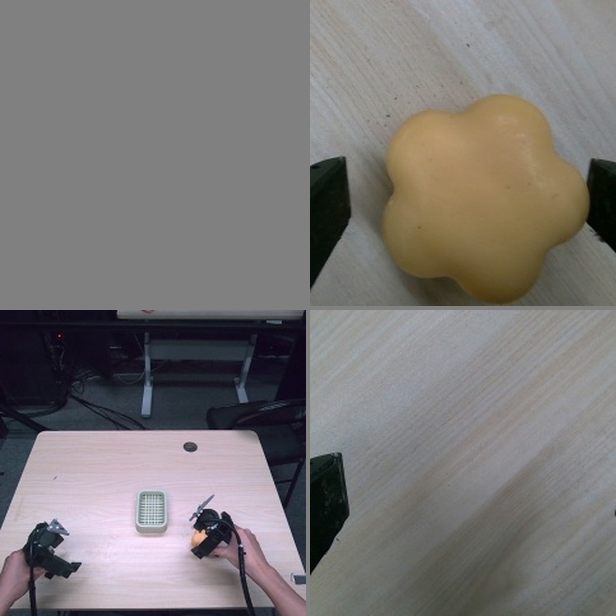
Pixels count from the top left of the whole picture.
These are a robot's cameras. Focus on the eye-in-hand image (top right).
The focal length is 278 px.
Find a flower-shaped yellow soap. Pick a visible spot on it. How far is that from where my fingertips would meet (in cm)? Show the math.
Where the fingertips would meet: at (462, 168), depth ~ 11.2 cm
Flower-shaped yellow soap: at (483, 196), depth ~ 7.5 cm
Ahead = object depth - fingertip depth = 7.5 - 11.2 = -3.7 cm
Right of the fingertips ~ 0.3 cm
Down from the fingertips ~ 0.5 cm
Straight-line distance = sqrt(ahead**2 + right**2 + down**2) = sqrt((-3.7)**2 + 0.3**2 + 0.5**2) = 3.7 cm
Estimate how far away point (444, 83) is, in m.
0.112
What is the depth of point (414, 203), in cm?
7.6
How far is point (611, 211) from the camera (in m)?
0.078
